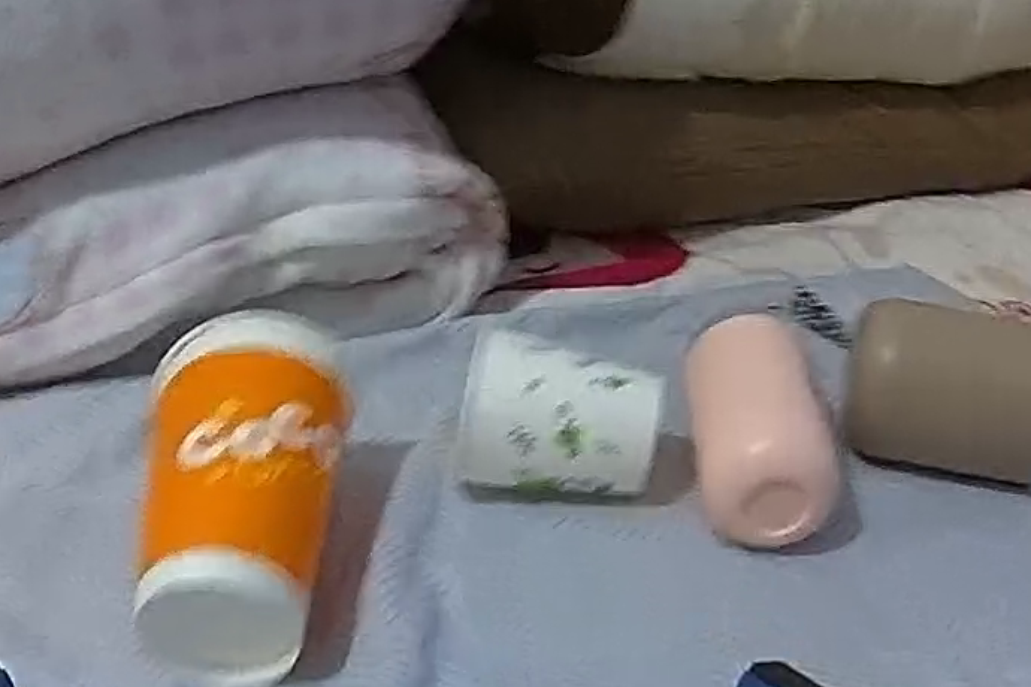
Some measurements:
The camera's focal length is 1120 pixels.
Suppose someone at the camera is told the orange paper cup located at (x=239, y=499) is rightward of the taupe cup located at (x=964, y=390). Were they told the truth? No.
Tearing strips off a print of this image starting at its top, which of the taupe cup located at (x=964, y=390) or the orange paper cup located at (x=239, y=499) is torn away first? The taupe cup.
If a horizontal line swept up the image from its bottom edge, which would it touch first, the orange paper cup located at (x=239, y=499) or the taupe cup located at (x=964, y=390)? The orange paper cup.
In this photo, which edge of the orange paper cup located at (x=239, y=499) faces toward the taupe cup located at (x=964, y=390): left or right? Right.
